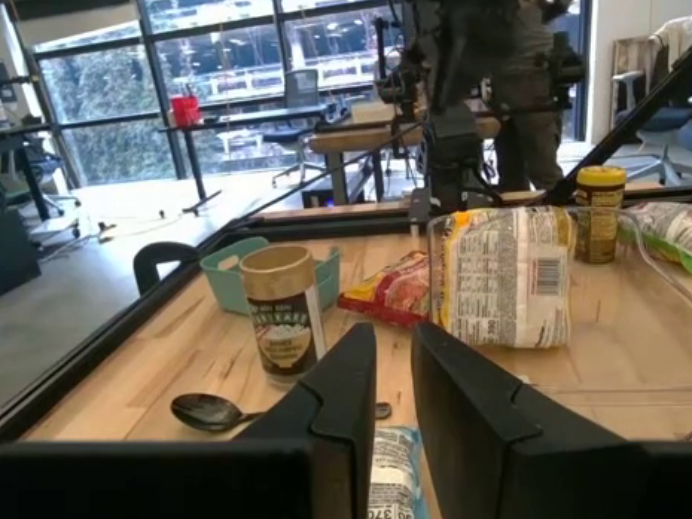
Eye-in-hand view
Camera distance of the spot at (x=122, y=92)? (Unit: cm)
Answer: 445.4 centimeters.
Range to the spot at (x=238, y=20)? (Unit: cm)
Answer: 414.0 centimeters.
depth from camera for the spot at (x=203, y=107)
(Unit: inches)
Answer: 174.8 inches.
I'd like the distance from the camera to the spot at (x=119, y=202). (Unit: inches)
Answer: 185.5 inches.
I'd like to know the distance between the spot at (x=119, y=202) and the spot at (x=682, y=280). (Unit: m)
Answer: 4.962 meters.
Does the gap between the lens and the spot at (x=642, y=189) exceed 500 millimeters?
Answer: Yes.
